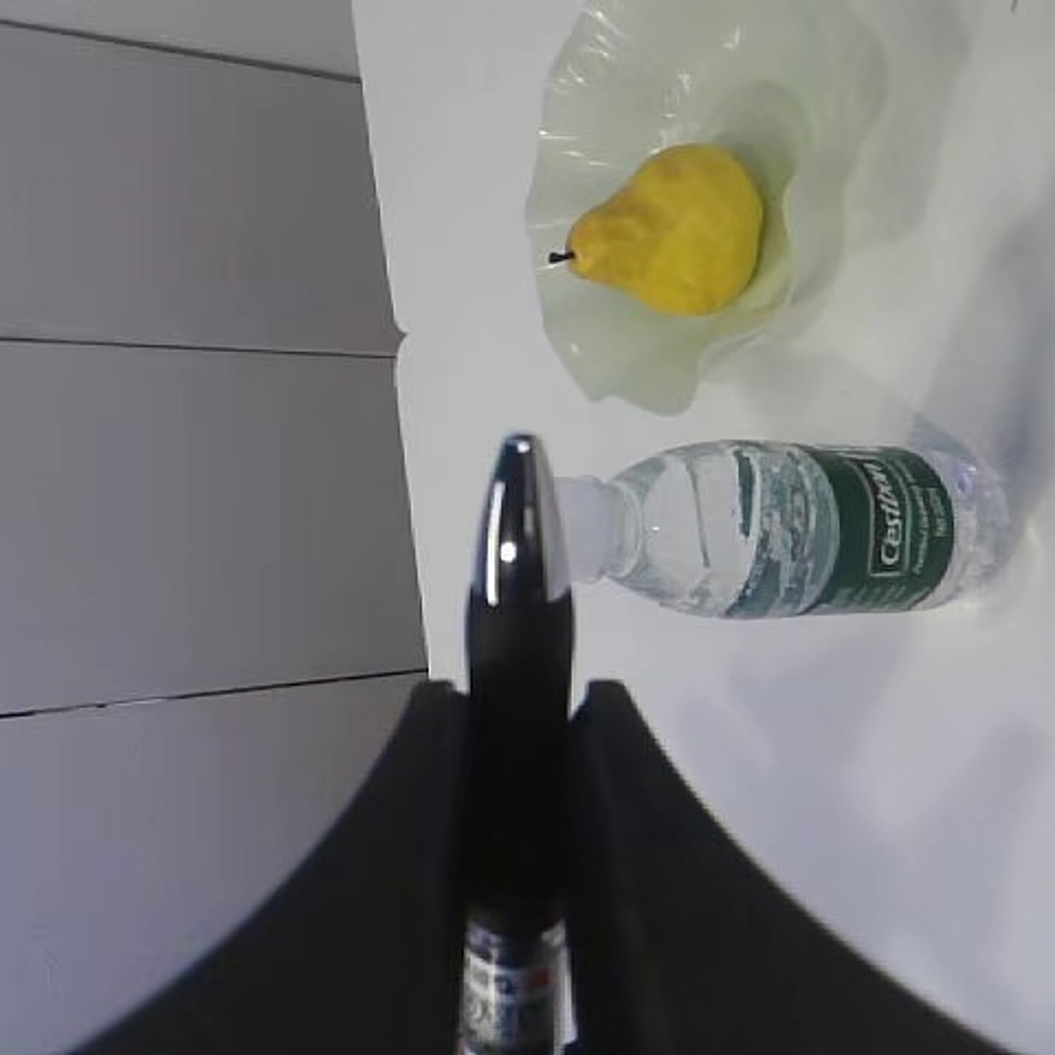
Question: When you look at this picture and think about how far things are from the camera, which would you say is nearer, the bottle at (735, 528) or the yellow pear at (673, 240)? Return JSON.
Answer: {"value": "bottle"}

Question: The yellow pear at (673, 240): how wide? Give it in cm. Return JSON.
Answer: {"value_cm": 7.3}

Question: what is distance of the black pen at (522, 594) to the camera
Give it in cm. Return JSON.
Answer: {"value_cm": 10.8}

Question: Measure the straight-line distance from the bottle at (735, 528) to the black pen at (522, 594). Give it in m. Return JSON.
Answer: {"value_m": 0.237}

